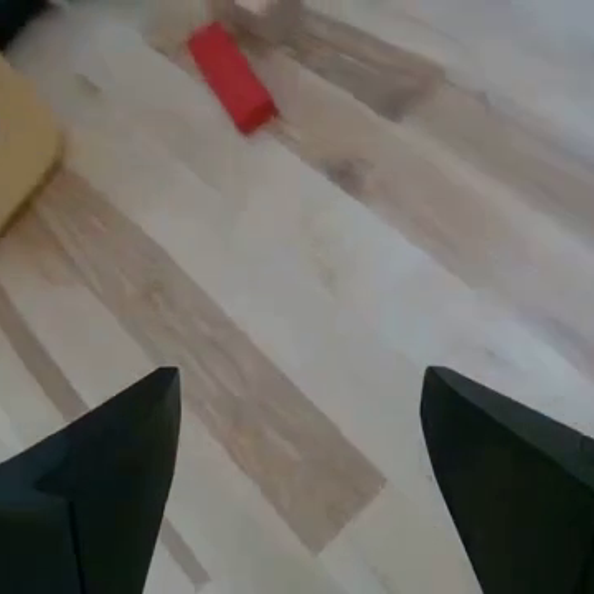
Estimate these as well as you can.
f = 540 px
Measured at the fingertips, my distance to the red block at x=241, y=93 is 23 cm.
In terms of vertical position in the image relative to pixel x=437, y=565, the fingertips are further up.
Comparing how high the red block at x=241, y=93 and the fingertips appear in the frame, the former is higher.
